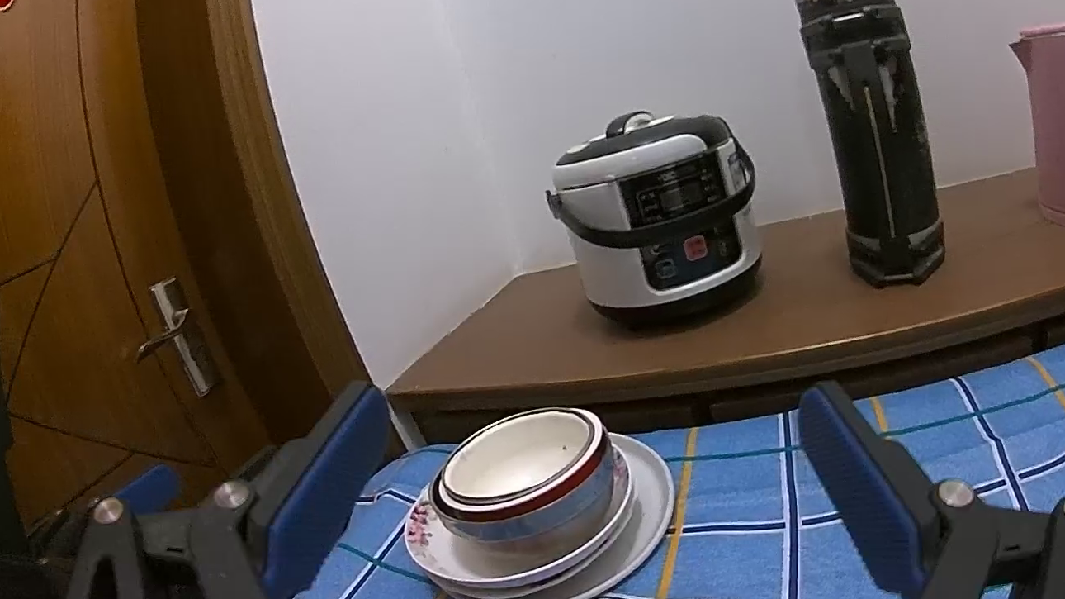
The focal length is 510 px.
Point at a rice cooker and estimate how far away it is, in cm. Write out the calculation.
Position in the image: (660, 225)
Opposite edges: (622, 116), (703, 311)
Span in the image = sqrt((703 - 622)^2 + (311 - 116)^2) = 211 px
Physical span ≈ 21.6 cm
Depth = focal length * physical span / span in the image = 510 * 21.6 / 211 = 52.2 cm
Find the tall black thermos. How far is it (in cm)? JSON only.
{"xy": [874, 125], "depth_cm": 38.9}
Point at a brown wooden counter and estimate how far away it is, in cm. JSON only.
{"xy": [771, 340], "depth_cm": 43.4}
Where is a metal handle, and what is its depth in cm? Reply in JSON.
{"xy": [181, 336], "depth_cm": 48.8}
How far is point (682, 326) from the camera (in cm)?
51.6
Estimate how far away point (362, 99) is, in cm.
61.7
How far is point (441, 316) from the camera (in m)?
0.699
